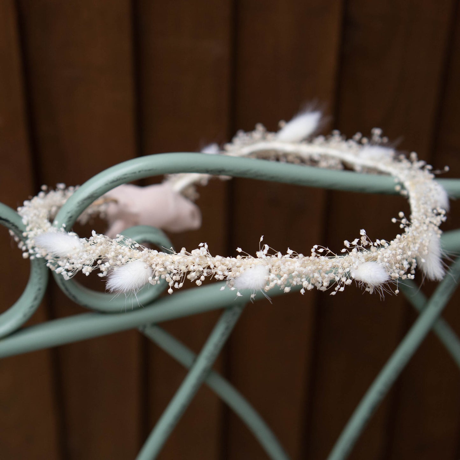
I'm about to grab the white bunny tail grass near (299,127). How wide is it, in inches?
It's about 0.5 in across.
